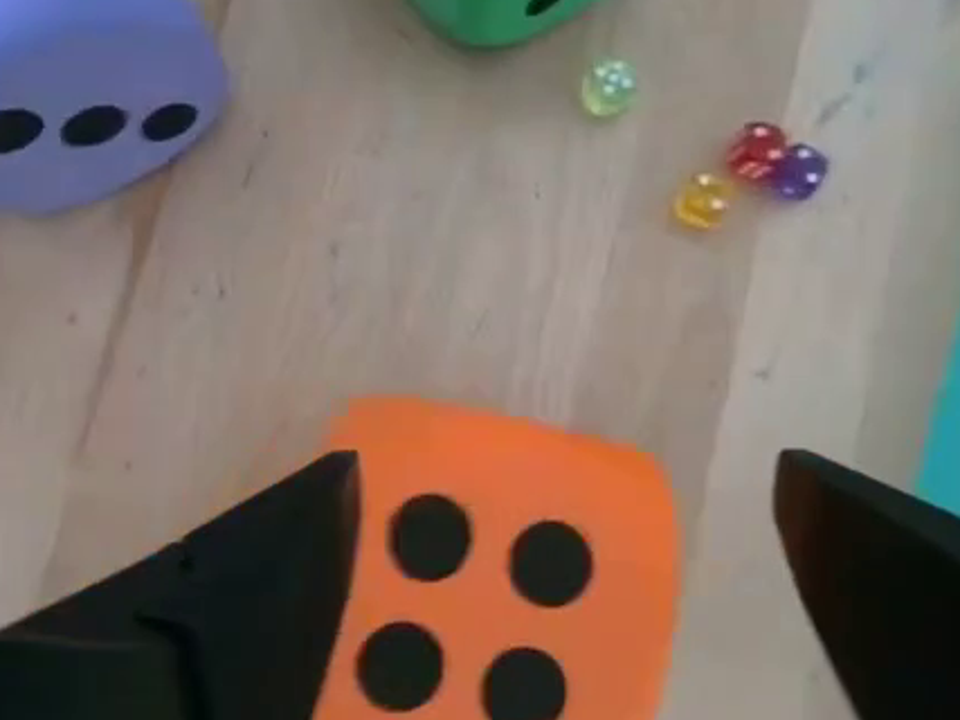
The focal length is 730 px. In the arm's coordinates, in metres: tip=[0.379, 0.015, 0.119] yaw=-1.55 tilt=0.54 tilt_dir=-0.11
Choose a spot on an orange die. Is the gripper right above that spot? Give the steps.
Orange die: at (545, 590)
Where the gripper would land: (527, 481)
Gap right in the image ≈ 0.004 m
Gap up in the image ≈ -0.023 m
Image right, in the arm's axes = (cos(yaw), sin(yaw)) = (cos(-1.55), sin(-1.55)) = (0.021, -1.000)
Image up, in the arm's axes = (-sin(yaw), cos(yaw)) = (1.000, 0.021)
Move = gap right × image right + gap up × image up = 0.004 × (0.021, -1.000) + (-0.023) × (1.000, 0.021) = (-0.023, -0.004) m
Goal = tip + move = (0.379, 0.015) + (-0.023, -0.004) = (0.356, 0.011) m
Distance to move = √((-0.023)² + (-0.004)²) = 0.023 m
Lined up (within 0.02 m)? 0.023 ≥ 0.02, so no
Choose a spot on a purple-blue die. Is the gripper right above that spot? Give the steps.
Purple-blue die: at (799, 174)
Where the gripper would land: (527, 481)
Gap right in the image ≈ 0.096 m
Gap up in the image ≈ 0.098 m
Image right, in the arm's axes = (cos(yaw), sin(yaw)) = (cos(-1.55), sin(-1.55)) = (0.021, -1.000)
Image up, in the arm's axes = (-sin(yaw), cos(yaw)) = (1.000, 0.021)
Move = gap right × image right + gap up × image up = 0.096 × (0.021, -1.000) + 0.098 × (1.000, 0.021) = (0.100, -0.094) m
Goal = tip + move = (0.379, 0.015) + (0.100, -0.094) = (0.479, -0.079) m
Distance to move = √(0.100² + (-0.094)²) = 0.137 m
Lined up (within 0.02 m)? 0.137 ≥ 0.02, so no
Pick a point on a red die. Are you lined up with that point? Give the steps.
Red die: at (758, 147)
Where the gripper would land: (527, 481)
Gap right in the image ≈ 0.082 m
Gap up in the image ≈ 0.106 m
Image right, in the arm's axes = (cos(yaw), sin(yaw)) = (cos(-1.55), sin(-1.55)) = (0.021, -1.000)
Image up, in the arm's axes = (-sin(yaw), cos(yaw)) = (1.000, 0.021)
Move = gap right × image right + gap up × image up = 0.082 × (0.021, -1.000) + 0.106 × (1.000, 0.021) = (0.108, -0.080) m
Goal = tip + move = (0.379, 0.015) + (0.108, -0.080) = (0.487, -0.065) m
Distance to move = √(0.108² + (-0.080)²) = 0.134 m
Lined up (within 0.02 m)? 0.134 ≥ 0.02, so no
